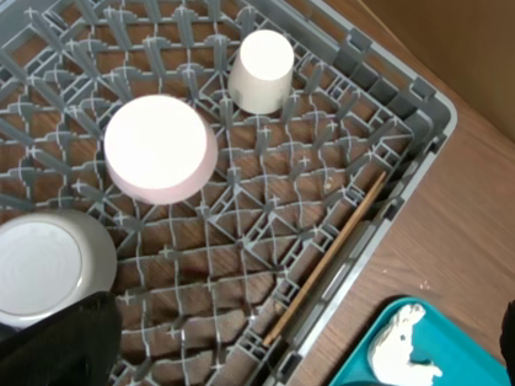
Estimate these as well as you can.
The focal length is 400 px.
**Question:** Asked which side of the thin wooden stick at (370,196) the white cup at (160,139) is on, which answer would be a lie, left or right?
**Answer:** right

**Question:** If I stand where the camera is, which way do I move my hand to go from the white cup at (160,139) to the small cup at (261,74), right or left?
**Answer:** right

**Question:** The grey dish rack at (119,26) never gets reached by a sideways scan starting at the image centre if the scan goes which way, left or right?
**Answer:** right

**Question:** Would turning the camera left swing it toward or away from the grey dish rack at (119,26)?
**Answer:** toward

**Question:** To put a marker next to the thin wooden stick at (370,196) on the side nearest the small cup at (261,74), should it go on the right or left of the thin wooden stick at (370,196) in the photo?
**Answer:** left

